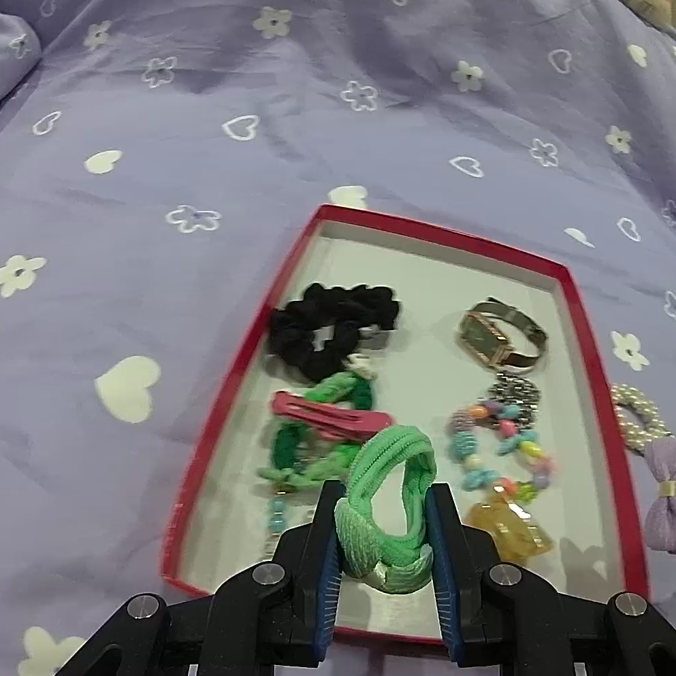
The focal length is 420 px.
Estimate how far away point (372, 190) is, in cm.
36.7
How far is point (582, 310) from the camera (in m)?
0.289
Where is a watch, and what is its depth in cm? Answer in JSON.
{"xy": [478, 332], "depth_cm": 26.5}
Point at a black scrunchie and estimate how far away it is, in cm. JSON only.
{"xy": [357, 308], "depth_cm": 23.8}
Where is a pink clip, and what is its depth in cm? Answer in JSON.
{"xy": [338, 424], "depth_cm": 19.2}
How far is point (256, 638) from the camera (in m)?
0.061
